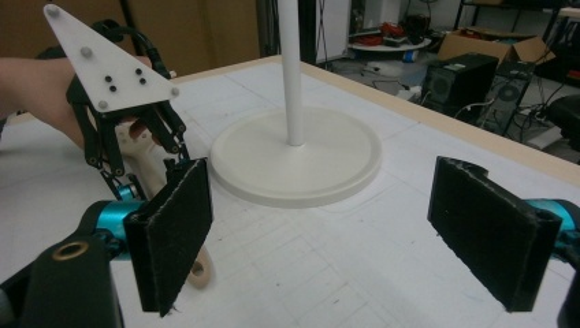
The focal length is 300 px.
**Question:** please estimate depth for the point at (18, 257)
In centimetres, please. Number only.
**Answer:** 25.5

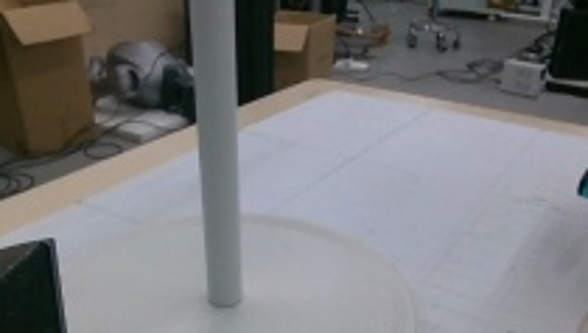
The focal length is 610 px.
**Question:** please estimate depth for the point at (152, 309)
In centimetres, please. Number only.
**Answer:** 32.0

